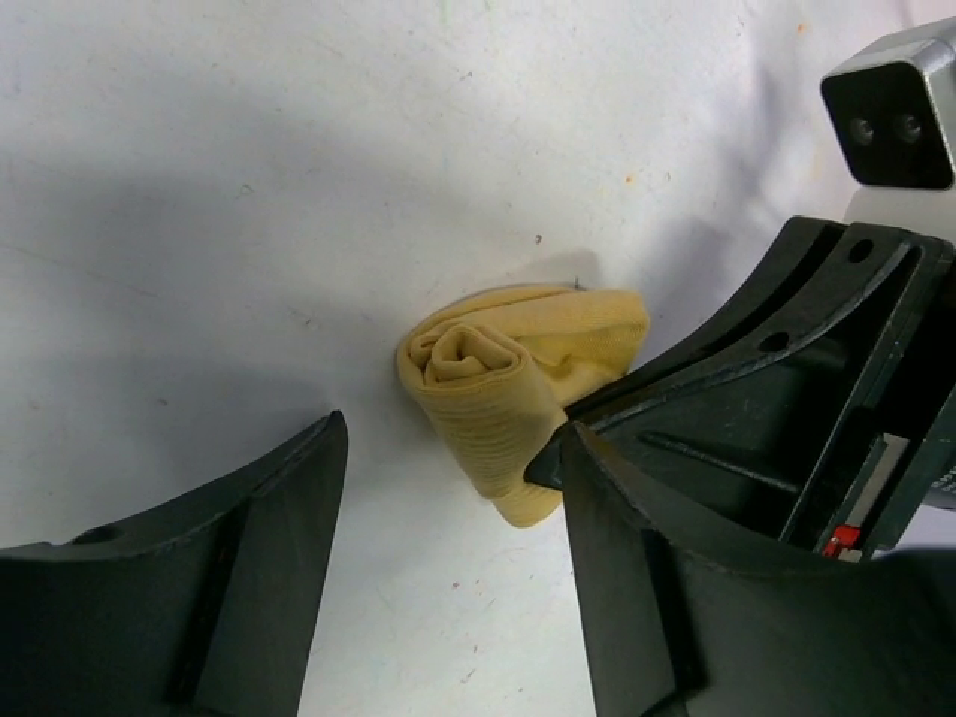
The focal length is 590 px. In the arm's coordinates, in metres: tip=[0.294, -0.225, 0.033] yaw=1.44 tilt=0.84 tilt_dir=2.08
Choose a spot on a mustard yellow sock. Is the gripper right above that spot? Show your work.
Mustard yellow sock: at (496, 365)
Going straight down, the gripper lands at: (434, 420)
Error right in the picture: about 0.015 m
Error up in the picture: about 0.014 m
Picture right, in the arm's axes = (cos(yaw), sin(yaw)) = (cos(1.44), sin(1.44)) = (0.130, 0.991)
Picture up, in the arm's axes = (-sin(yaw), cos(yaw)) = (-0.991, 0.130)
Move = error right * picture right + error up * picture up = 0.015 * (0.130, 0.991) + 0.014 * (-0.991, 0.130) = (-0.012, 0.017) m
Goal = tip + move = (0.294, -0.225) + (-0.012, 0.017) = (0.282, -0.208) m
Length of the move = sqrt((-0.012)^2 + 0.017^2) = 0.021 m
Lined up (within 0.02 m)? 0.021 >= 0.02, so no
